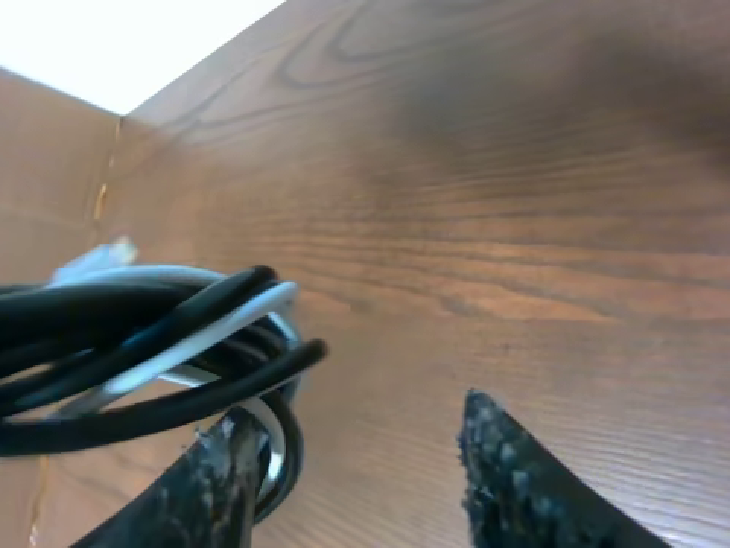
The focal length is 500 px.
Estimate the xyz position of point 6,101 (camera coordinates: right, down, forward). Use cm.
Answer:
(-58.2, -28.1, 77.4)

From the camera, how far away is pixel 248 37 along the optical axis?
590mm

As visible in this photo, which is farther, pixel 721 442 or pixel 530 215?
pixel 530 215

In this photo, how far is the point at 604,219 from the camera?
257 mm

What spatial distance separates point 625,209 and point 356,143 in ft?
0.729

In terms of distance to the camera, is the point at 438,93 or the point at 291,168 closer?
the point at 438,93

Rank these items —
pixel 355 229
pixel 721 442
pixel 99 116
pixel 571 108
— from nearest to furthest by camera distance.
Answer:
pixel 721 442 < pixel 571 108 < pixel 355 229 < pixel 99 116

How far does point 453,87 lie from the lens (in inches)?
13.64

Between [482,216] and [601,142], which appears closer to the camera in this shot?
[601,142]

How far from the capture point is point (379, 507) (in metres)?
0.318

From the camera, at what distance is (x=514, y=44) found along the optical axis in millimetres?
318

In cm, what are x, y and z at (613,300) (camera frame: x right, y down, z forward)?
(12.3, 1.3, 24.7)

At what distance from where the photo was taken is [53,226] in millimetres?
814

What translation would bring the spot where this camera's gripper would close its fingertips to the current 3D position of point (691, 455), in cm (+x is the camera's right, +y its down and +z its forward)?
(14.2, 4.3, 11.8)

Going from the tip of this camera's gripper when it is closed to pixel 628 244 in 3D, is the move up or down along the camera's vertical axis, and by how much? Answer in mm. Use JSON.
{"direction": "up", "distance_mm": 49}

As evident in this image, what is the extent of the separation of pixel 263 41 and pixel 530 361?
0.475 m

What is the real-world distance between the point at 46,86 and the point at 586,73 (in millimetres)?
880

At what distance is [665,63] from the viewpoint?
0.251 metres

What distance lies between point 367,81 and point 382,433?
0.922ft

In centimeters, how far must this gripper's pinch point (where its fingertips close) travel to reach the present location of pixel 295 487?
31.2

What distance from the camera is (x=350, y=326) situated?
0.369 meters

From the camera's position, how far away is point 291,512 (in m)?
0.373

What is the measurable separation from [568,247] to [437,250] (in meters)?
0.086

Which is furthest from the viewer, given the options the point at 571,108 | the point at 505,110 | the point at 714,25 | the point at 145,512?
the point at 505,110

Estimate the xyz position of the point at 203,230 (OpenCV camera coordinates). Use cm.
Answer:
(-18.9, -5.1, 57.0)

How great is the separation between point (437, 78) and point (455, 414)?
0.234 metres

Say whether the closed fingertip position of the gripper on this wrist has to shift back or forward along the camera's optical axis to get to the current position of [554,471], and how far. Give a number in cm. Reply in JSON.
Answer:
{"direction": "back", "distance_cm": 2.5}
